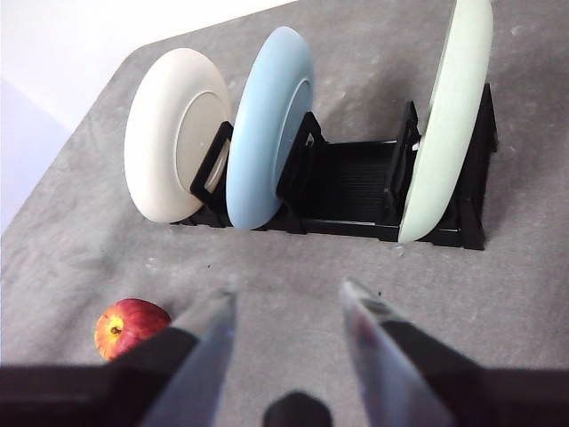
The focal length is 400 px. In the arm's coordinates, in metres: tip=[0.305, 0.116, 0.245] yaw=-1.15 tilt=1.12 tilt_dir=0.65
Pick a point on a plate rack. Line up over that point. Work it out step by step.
Plate rack: pixel (356, 190)
Spot straight below the gripper: below the picture
Offset right in the picture ≈ -0.018 m
Offset up in the picture ≈ 0.233 m
Picture right, in the arm's axes = (cos(yaw), sin(yaw)) = (cos(-1.15), sin(-1.15)) = (0.408, -0.913)
Picture up, in the arm's axes = (-sin(yaw), cos(yaw)) = (0.913, 0.408)
Move = offset right × picture right + offset up × picture up = -0.018 × (0.408, -0.913) + 0.233 × (0.913, 0.408) = (0.205, 0.111) m
New position = tip + move = (0.305, 0.116) + (0.205, 0.111) = (0.510, 0.227) m
Length of the move = √(0.205² + 0.111²) = 0.233 m
Lined up to begin with (within 0.02 m)? 0.233 ≥ 0.02, so no
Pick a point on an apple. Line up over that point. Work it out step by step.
Apple: pixel (132, 328)
Spot straight below the gripper: below the picture
Offset right in the picture ≈ -0.258 m
Offset up in the picture ≈ 0.106 m
Picture right, in the arm's axes = (cos(yaw), sin(yaw)) = (cos(-1.15), sin(-1.15)) = (0.408, -0.913)
Picture up, in the arm's axes = (-sin(yaw), cos(yaw)) = (0.913, 0.408)
Move = offset right × picture right + offset up × picture up = -0.258 × (0.408, -0.913) + 0.106 × (0.913, 0.408) = (-0.008, 0.279) m
New position = tip + move = (0.305, 0.116) + (-0.008, 0.279) = (0.297, 0.395) m
Length of the move = √((-0.008)² + 0.279²) = 0.279 m
Lined up to begin with (within 0.02 m)? 0.279 ≥ 0.02, so no
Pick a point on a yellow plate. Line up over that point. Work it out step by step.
Yellow plate: pixel (173, 133)
Spot straight below the gripper: below the picture
Offset right in the picture ≈ -0.173 m
Offset up in the picture ≈ 0.263 m
Picture right, in the arm's axes = (cos(yaw), sin(yaw)) = (cos(-1.15), sin(-1.15)) = (0.408, -0.913)
Picture up, in the arm's axes = (-sin(yaw), cos(yaw)) = (0.913, 0.408)
Move = offset right × picture right + offset up × picture up = -0.173 × (0.408, -0.913) + 0.263 × (0.913, 0.408) = (0.170, 0.265) m
New position = tip + move = (0.305, 0.116) + (0.170, 0.265) = (0.475, 0.381) m
Length of the move = √(0.170² + 0.265²) = 0.315 m
Lined up to begin with (within 0.02 m)? 0.315 ≥ 0.02, so no
